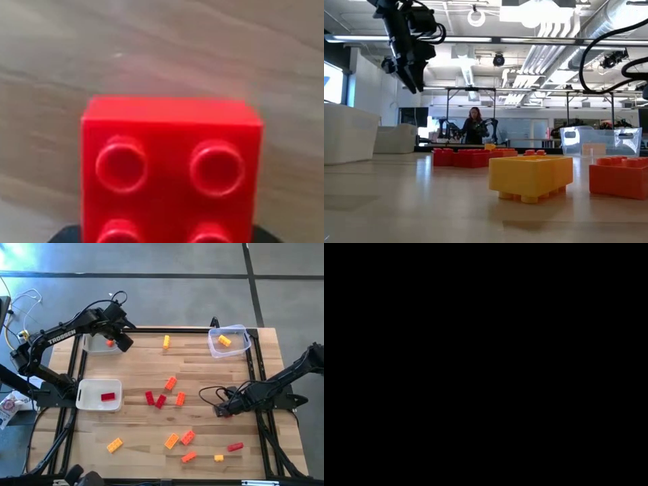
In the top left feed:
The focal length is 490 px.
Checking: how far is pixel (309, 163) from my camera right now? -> 0.102 m.
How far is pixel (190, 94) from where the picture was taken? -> 0.100 m.
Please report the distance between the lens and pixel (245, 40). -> 0.098 m.
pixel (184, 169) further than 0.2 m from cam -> No.
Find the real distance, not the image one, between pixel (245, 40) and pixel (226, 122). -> 0.020 m.
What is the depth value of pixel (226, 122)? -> 0.086 m.
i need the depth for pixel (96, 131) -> 0.084 m.
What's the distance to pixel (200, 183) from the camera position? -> 0.084 m.
